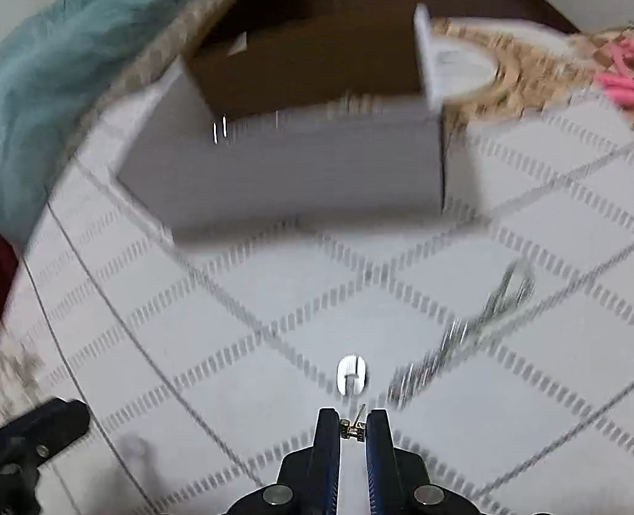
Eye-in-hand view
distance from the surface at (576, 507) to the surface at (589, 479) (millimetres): 14
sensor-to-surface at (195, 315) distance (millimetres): 209
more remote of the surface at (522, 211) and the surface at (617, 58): surface at (617, 58)
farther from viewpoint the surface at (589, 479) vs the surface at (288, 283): surface at (288, 283)
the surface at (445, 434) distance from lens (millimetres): 139
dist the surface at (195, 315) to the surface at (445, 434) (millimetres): 148
